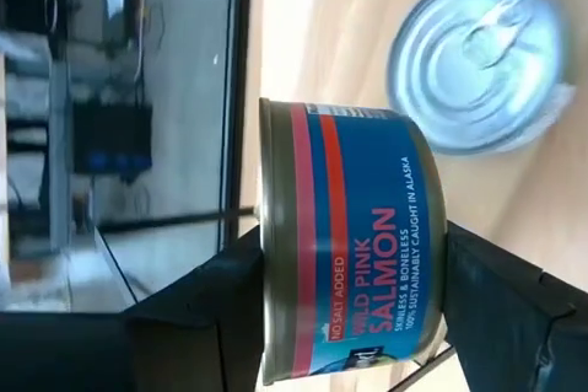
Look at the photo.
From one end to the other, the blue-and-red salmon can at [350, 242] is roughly 6.7 cm.
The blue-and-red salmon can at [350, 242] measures 4.3 cm across.
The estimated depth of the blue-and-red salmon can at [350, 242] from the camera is 8.7 cm.
